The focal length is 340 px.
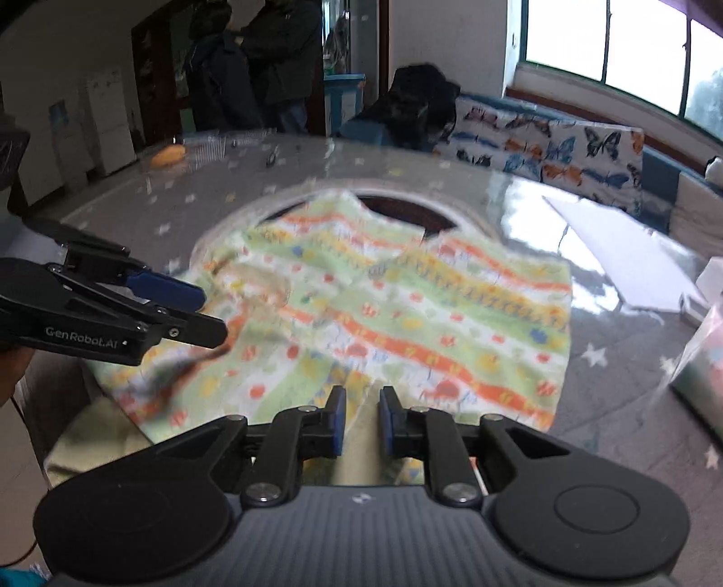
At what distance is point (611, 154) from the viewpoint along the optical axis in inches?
48.12

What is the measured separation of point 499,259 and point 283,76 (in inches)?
56.71

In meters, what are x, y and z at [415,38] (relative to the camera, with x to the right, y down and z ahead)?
(0.340, -1.731, 1.581)

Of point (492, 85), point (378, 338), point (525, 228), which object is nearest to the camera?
point (378, 338)

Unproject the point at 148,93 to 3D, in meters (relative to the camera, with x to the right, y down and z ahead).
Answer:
(-2.731, -2.823, 2.982)

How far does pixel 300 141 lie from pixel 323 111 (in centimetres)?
229.4

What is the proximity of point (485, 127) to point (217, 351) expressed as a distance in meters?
1.836

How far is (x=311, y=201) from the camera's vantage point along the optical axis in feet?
1.324

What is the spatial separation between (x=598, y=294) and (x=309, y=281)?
26.9 cm

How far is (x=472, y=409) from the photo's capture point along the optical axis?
6.83 inches

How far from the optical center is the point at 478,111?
60.01 inches

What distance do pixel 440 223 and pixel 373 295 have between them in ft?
0.525

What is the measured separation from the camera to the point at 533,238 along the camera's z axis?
0.339 m

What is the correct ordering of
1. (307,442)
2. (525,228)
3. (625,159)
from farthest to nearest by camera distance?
(625,159), (525,228), (307,442)

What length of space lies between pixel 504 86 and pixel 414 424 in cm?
222.7

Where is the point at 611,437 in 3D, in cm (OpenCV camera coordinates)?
(15.8, 7.9, 15.8)

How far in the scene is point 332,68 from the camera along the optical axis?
3.148 m

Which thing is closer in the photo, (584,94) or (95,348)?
(95,348)

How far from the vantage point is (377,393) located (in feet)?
0.570

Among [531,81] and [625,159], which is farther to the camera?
[531,81]

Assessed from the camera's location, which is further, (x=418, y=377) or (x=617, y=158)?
(x=617, y=158)

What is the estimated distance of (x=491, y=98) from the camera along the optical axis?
5.023ft

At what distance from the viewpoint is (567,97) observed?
5.517 feet
